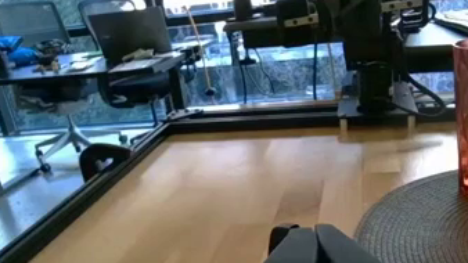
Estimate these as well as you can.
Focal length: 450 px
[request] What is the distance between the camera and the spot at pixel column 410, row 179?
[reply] about 53.3 centimetres
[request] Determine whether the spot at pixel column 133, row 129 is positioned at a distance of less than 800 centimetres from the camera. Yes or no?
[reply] yes
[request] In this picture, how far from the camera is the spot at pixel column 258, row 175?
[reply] about 61.9 centimetres
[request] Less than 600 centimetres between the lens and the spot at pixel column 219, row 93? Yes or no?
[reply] yes
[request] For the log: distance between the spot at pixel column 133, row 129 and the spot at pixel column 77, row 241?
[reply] about 327.0 centimetres
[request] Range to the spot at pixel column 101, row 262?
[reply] about 46.1 centimetres
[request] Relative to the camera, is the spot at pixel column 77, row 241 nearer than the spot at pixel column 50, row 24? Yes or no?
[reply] yes
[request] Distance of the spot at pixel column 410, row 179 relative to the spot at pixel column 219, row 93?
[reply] about 293.6 centimetres
